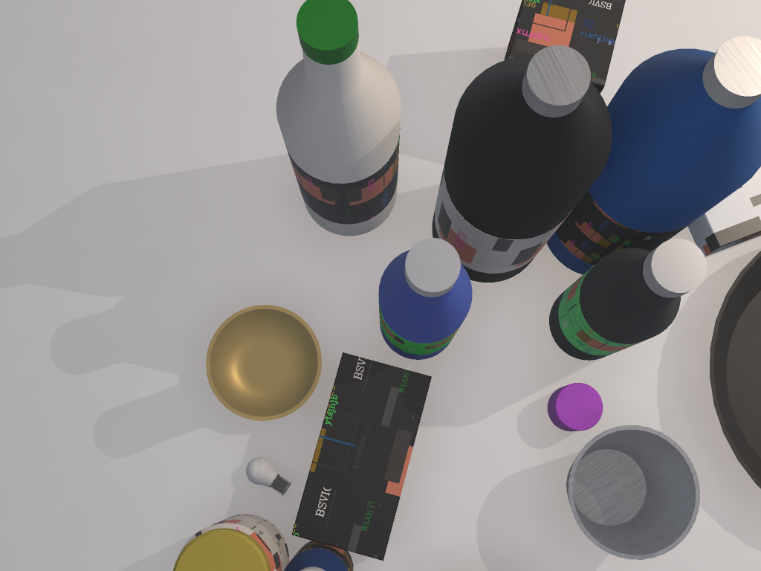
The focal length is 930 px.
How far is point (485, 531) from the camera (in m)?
0.703
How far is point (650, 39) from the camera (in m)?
0.770
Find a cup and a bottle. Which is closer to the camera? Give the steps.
Cup: at (634, 492), depth ≈ 70.3 cm
Bottle: at (626, 299), depth ≈ 55.7 cm
Depths: 55.7 < 70.3
Closer to the camera: bottle
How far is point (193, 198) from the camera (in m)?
0.748
